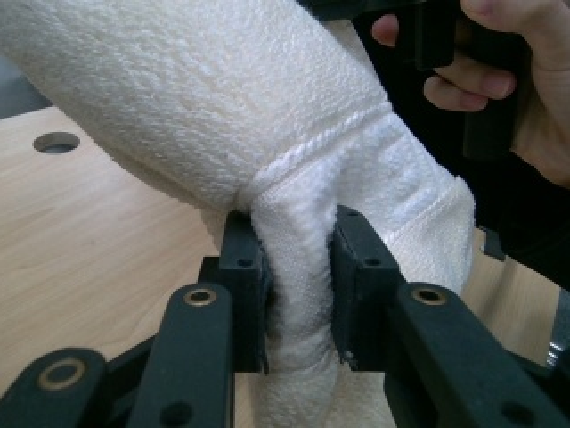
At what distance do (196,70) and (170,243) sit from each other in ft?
0.911

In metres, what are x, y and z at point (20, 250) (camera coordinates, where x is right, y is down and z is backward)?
(-0.220, 0.030, -0.303)

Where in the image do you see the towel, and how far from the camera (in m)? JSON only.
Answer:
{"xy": [232, 98], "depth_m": 0.087}

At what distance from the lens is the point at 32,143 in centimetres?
41.6

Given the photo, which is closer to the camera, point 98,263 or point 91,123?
point 91,123

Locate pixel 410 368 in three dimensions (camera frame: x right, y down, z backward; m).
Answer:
(0.023, 0.028, -0.072)

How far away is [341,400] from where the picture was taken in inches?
3.86

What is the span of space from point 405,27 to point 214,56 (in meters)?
0.150

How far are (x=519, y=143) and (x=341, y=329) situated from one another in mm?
191

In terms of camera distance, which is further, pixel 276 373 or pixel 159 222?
pixel 159 222

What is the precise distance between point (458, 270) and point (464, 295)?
260 millimetres

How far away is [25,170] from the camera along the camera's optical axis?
1.243 feet

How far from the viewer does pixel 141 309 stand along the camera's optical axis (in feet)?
0.935

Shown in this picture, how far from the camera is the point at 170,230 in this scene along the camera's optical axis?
0.353m

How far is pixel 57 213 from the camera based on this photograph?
0.342 meters

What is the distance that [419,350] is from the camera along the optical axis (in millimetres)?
63

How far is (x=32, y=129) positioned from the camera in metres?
0.437

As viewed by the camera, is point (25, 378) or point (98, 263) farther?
point (98, 263)
